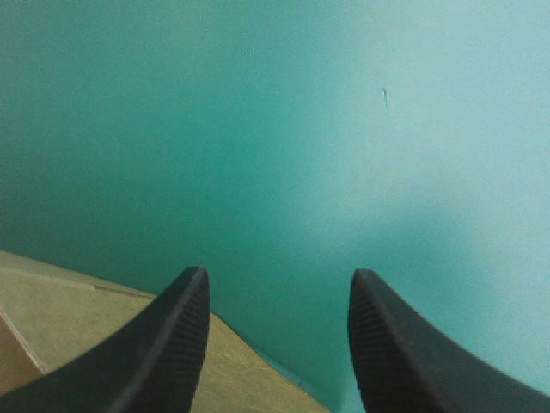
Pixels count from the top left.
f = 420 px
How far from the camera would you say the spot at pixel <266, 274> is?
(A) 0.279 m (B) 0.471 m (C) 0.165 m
(A)
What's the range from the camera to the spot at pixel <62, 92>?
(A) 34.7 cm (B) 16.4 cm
(A)
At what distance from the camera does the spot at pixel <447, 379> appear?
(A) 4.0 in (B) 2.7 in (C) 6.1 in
(B)
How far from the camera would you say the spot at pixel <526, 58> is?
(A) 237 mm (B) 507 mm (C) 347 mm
(A)
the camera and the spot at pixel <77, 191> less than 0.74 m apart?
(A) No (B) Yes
(B)
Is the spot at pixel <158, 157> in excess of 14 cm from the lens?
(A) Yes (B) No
(A)
